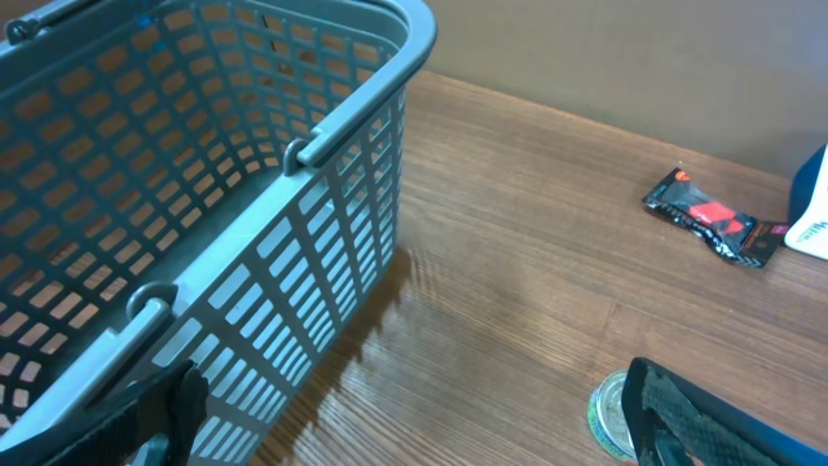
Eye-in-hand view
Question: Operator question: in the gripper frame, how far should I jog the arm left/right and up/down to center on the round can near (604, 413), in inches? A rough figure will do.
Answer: 7 right and 9 down

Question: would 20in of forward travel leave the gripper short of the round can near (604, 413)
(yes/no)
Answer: No

